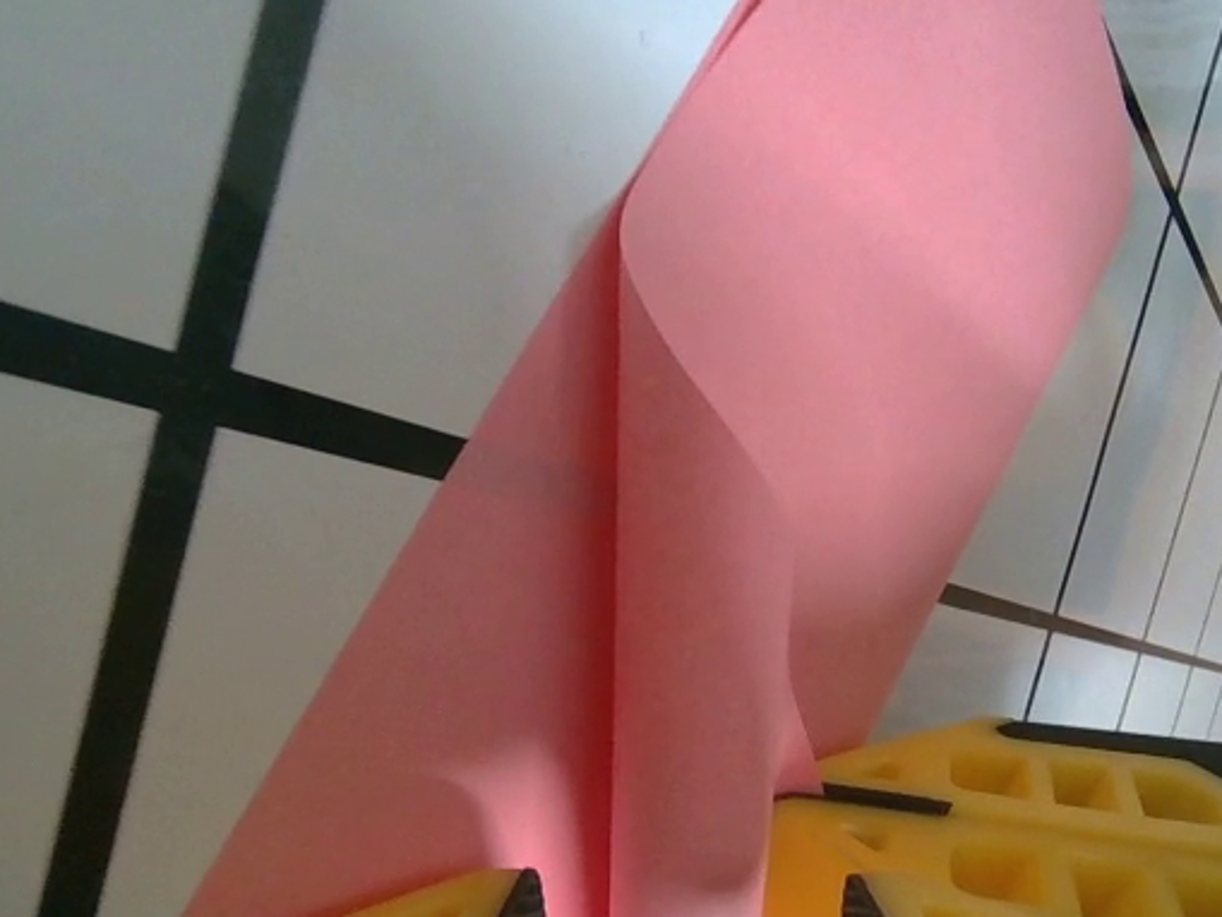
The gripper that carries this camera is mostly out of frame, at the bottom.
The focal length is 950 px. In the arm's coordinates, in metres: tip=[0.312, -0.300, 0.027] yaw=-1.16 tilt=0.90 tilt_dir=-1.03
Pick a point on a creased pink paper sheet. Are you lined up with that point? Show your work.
Creased pink paper sheet: pixel (661, 596)
Where the gripper would land if lowered straight down: (566, 843)
Gap right in the picture: about 0.010 m
Gap up in the picture: about 0.027 m
Picture right, in the arm's axes = (cos(yaw), sin(yaw)) = (cos(-1.16), sin(-1.16)) = (0.399, -0.917)
Picture up, in the arm's axes = (-sin(yaw), cos(yaw)) = (0.917, 0.399)
Move = gap right * picture right + gap up * picture up = 0.010 * (0.399, -0.917) + 0.027 * (0.917, 0.399) = (0.029, 0.002) m
Goal = tip + move = (0.312, -0.300) + (0.029, 0.002) = (0.341, -0.298) m
Length of the move = sqrt(0.029^2 + 0.002^2) = 0.029 m
Lined up (within 0.02 m)? 0.029 >= 0.02, so no
